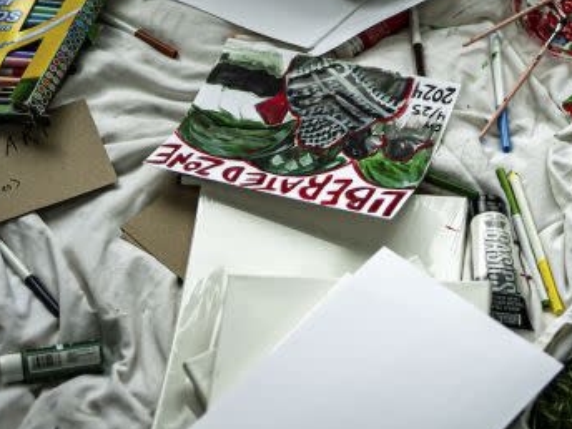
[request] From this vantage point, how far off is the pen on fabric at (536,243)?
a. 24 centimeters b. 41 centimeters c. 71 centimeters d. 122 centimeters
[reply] d.
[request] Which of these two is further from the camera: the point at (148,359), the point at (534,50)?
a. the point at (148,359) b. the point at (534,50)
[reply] b.
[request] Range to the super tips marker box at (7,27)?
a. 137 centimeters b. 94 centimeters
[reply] a.
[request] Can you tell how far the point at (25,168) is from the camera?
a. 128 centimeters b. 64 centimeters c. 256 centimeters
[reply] a.
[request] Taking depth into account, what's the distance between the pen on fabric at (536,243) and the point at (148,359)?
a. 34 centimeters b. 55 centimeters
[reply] a.
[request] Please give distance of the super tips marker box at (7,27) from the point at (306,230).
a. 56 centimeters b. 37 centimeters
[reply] b.
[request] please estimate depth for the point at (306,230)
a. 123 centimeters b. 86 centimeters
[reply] a.
